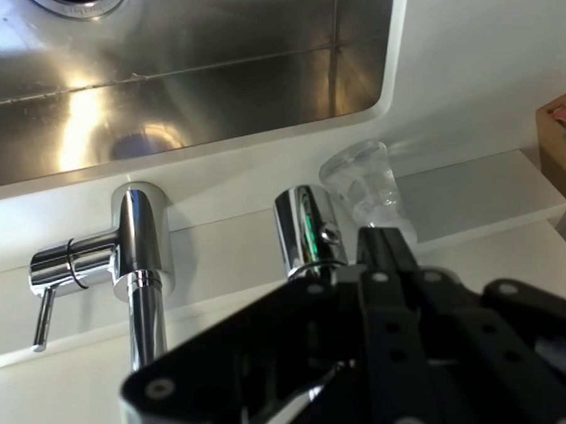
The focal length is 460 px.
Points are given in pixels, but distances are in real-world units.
### What's the straight distance from the spot at pixel x=419, y=404 over to the spot at pixel x=14, y=60? No need to be exact.
Approximately 58 centimeters.

### Identify whichever of the spot at pixel x=341, y=292 and the spot at pixel x=463, y=224 lies farther from the camera.
The spot at pixel x=463, y=224 sits farther back.

### Checking: how far is the spot at pixel x=501, y=139 from my camera right now? No need to be exact.
The depth is 58 centimeters.

### I'd like the distance from the camera to the spot at pixel x=92, y=275. No need to be exact.
Approximately 42 centimeters.

### depth of the spot at pixel x=14, y=60
No need to be exact.
Its depth is about 52 centimeters.

